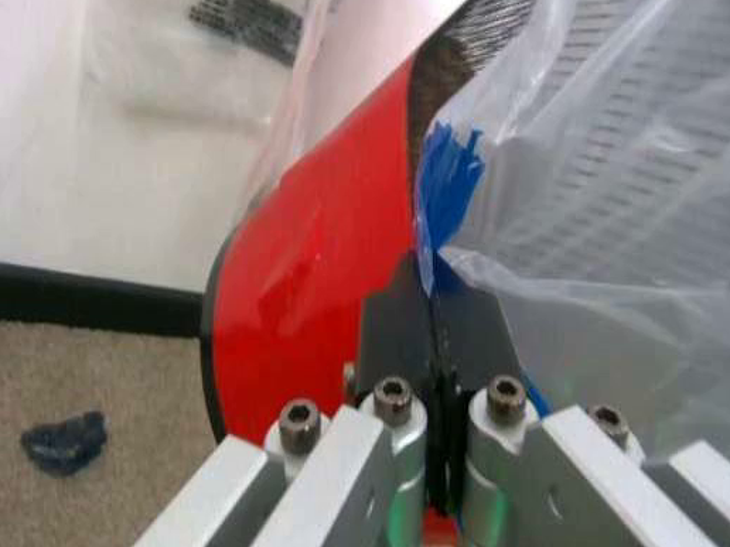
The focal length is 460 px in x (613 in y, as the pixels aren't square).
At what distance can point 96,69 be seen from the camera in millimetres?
353

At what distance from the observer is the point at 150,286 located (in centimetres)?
49.0

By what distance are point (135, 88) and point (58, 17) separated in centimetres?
5.8

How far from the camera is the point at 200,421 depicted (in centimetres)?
48.9

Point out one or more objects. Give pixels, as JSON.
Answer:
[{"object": "trash bin", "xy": [320, 256]}]

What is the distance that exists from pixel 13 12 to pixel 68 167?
0.322ft

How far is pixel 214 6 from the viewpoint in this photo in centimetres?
36.2

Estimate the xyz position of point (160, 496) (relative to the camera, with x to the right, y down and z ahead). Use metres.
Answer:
(-0.187, 0.154, 0.425)

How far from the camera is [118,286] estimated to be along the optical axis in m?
0.471

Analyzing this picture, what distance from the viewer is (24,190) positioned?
38.9 centimetres

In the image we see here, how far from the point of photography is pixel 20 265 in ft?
1.393

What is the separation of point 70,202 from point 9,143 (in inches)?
2.24

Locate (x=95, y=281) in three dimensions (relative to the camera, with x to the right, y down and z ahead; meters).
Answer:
(-0.266, 0.007, 0.461)

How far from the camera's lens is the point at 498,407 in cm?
9.0

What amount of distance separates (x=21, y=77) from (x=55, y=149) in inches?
1.92
